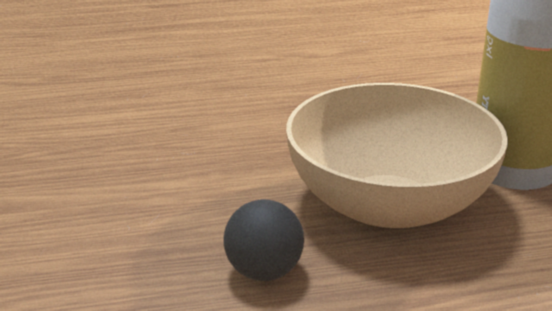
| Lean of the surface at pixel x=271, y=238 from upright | 39 degrees |
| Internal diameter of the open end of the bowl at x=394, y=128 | 121 mm |
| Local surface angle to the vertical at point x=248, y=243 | 29 degrees |
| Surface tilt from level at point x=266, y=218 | 24 degrees |
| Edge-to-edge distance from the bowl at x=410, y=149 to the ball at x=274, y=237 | 21 mm |
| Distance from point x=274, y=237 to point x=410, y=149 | 152 mm |
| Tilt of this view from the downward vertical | 60 degrees |
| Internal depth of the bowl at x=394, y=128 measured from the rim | 49 mm |
